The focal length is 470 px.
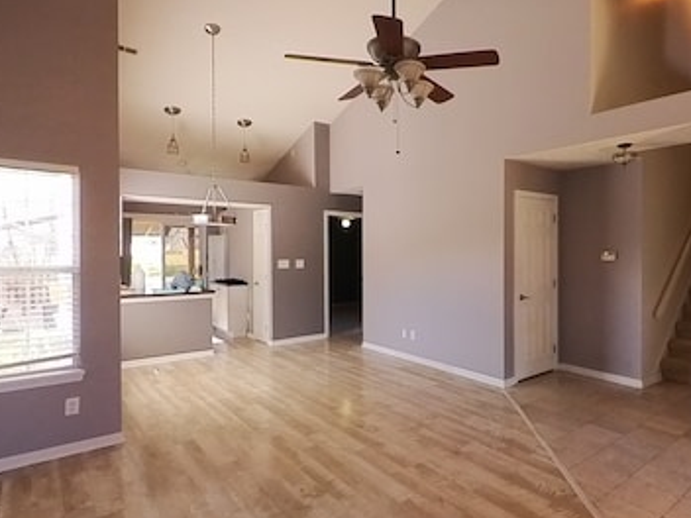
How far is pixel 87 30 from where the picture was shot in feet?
12.4

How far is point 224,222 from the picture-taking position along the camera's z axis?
8.75 meters

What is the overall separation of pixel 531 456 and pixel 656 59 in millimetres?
3928

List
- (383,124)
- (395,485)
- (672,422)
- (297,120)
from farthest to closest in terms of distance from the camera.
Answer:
(297,120) > (383,124) > (672,422) > (395,485)

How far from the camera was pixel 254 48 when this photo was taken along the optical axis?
20.1ft

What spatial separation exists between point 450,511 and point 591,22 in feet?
13.4

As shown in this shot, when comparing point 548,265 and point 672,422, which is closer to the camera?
point 672,422

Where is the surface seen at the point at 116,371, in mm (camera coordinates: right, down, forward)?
(-1683, 859, 3993)

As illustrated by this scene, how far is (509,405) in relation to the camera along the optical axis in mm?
4270

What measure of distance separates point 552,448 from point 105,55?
442cm

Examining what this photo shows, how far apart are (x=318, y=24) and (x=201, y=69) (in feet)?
5.84

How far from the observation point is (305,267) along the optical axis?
787 cm

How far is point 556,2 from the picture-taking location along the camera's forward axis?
4102mm

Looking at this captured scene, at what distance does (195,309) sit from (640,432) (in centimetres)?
564

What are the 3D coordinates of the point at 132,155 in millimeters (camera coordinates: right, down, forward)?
(-3375, -1723, 8490)

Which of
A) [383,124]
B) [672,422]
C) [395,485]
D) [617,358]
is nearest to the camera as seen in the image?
[395,485]

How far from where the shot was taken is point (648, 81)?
4.12m

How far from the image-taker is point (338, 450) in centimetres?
355

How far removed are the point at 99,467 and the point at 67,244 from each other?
1.60 meters

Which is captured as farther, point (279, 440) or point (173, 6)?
point (173, 6)

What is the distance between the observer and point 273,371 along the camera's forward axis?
596 cm

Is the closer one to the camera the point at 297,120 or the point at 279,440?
the point at 279,440

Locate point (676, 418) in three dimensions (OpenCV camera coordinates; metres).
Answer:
(2.85, 1.37, 3.61)
